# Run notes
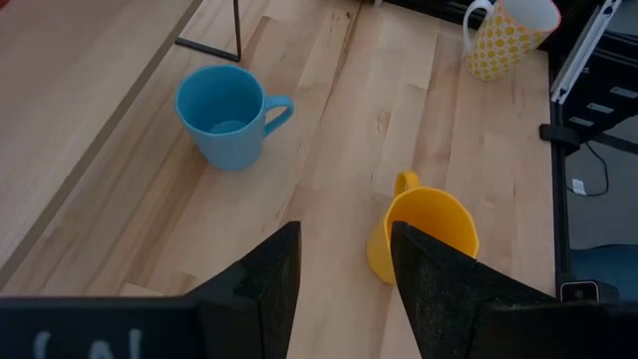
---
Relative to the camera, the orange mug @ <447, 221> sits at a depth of 323mm.
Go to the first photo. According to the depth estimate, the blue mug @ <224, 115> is 393mm from the camera.
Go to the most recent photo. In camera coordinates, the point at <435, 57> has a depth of 514mm.
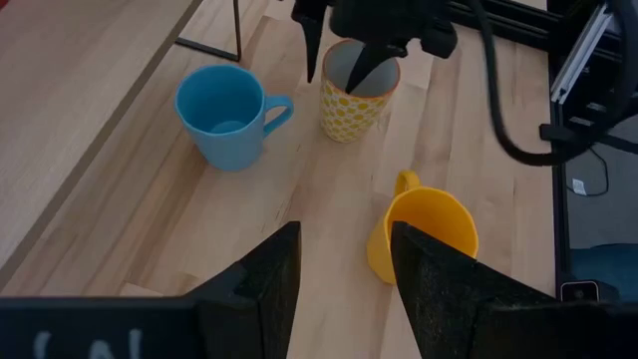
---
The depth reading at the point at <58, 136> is 227mm.
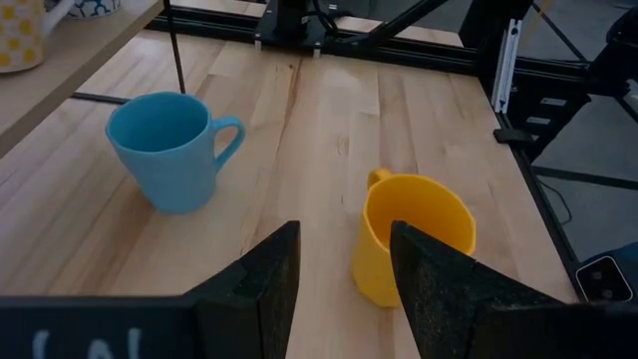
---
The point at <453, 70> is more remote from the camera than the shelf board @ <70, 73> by 371mm.
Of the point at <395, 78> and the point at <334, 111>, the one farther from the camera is the point at <395, 78>.
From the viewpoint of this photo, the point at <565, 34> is 3072mm away.
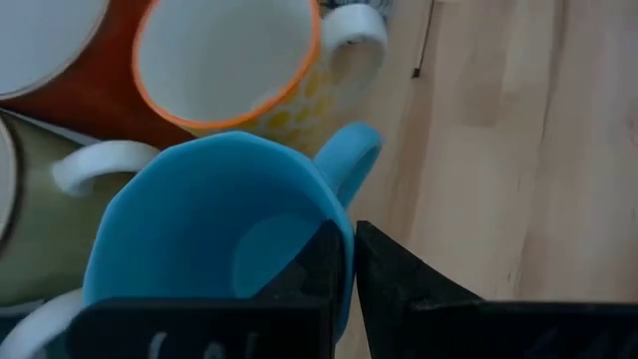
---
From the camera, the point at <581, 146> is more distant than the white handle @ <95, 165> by 190mm.
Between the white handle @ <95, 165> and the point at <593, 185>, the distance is 408mm.
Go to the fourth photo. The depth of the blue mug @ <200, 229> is 152mm.
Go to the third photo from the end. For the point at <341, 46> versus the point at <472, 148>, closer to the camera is the point at <341, 46>.
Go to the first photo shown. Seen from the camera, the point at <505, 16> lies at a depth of 420mm.
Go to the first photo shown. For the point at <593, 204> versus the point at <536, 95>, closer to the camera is the point at <536, 95>.
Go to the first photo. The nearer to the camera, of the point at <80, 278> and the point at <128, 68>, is the point at <128, 68>.
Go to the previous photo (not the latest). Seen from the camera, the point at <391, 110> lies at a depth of 505mm.
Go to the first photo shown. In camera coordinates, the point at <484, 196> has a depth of 425mm.
